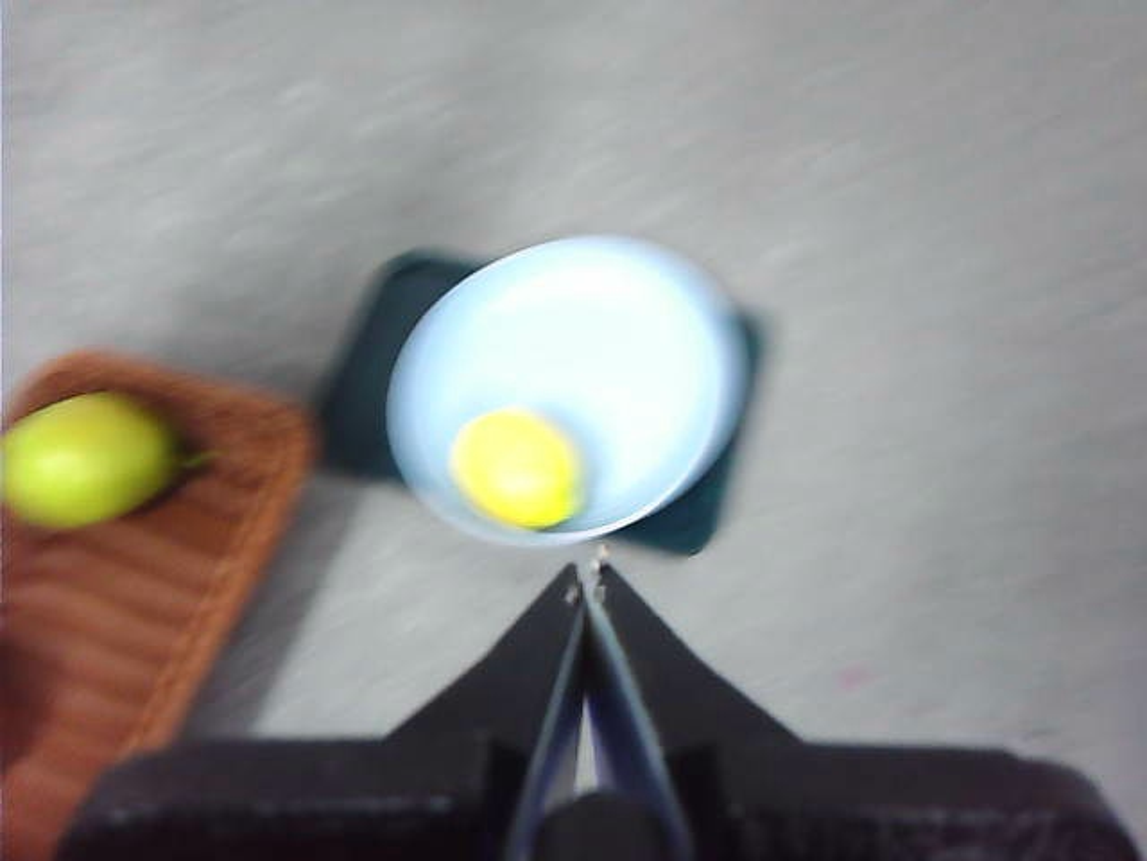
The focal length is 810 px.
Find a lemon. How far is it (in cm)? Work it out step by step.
Pixel: (515, 465)
Edges: (452, 468), (579, 468)
Span in pixels = 579 − 452 = 127 px
Real span ≈ 7.1 cm
Distance = focal length × real span ÷ span in pixels = 810 × 7.1 ÷ 127 = 45.3 cm
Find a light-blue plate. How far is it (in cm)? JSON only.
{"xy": [599, 332], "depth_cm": 51.2}
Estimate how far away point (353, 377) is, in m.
0.527
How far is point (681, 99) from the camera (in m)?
0.608
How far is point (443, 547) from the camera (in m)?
0.476
